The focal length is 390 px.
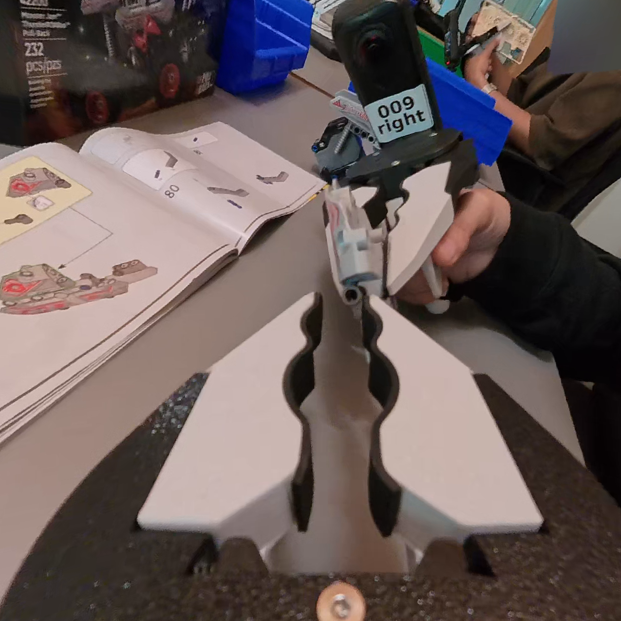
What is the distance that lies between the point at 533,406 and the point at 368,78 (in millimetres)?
254

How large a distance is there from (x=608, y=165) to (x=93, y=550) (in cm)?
143.4

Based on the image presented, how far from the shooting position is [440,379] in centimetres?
9.1

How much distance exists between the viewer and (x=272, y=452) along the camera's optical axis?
75mm

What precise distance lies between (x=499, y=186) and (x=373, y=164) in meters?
0.606

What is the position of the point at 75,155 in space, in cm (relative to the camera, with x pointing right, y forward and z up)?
(-14.6, 27.1, 9.6)

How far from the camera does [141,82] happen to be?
1.176 feet

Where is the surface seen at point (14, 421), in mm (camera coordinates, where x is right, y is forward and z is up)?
(-109, 155, -43)

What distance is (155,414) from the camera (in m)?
0.087

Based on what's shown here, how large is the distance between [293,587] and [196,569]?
0.017 metres

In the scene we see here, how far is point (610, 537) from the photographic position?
5.5 cm

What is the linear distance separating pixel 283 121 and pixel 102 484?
0.517 metres

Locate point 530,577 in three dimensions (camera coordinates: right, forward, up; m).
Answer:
(0.032, 0.051, -0.039)

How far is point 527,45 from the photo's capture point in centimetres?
198.3

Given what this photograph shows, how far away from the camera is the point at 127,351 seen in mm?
195

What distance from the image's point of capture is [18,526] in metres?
0.133

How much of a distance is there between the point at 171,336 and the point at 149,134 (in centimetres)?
20.8

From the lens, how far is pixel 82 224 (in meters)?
0.235
